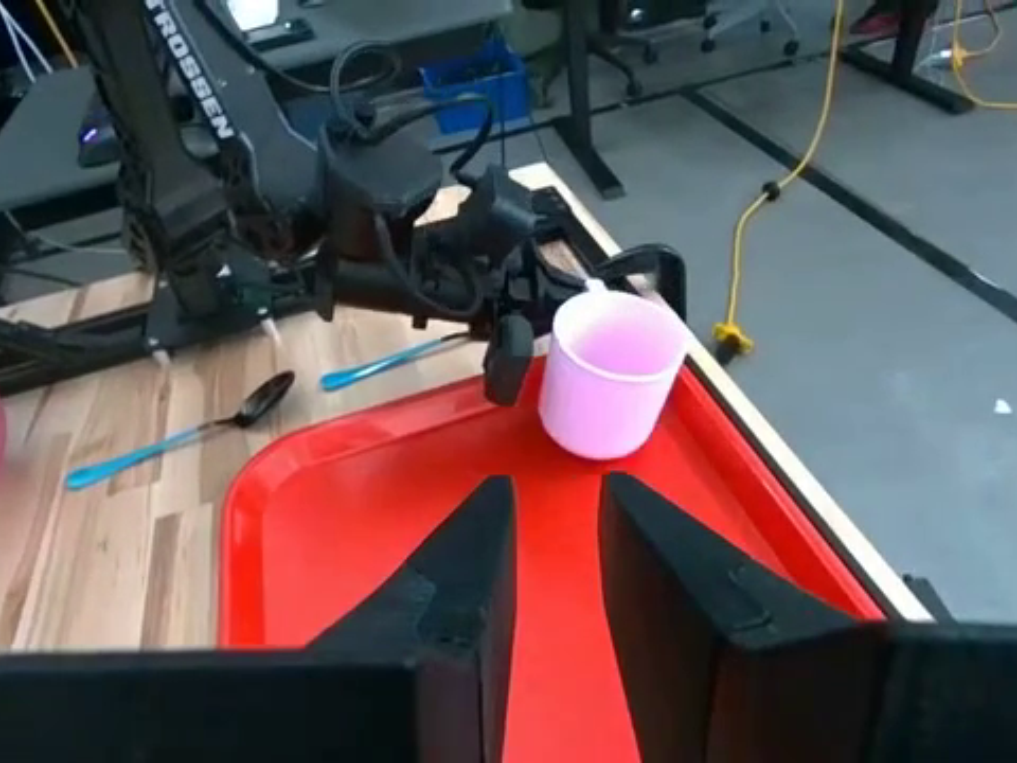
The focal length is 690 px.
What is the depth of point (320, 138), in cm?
40.5
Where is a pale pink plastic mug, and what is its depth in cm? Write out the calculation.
Location: (617, 335)
Endpoints: (576, 455), (634, 295)
Apparent span = sqrt((634 - 576)^2 + (455 - 295)^2) = 170 px
Actual span ≈ 11.6 cm
Depth = focal length * actual span / apparent span = 690 * 11.6 / 170 = 47.1 cm
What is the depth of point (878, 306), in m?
1.929
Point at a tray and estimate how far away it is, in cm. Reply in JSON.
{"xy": [350, 488], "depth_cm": 51.1}
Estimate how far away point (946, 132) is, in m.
2.619
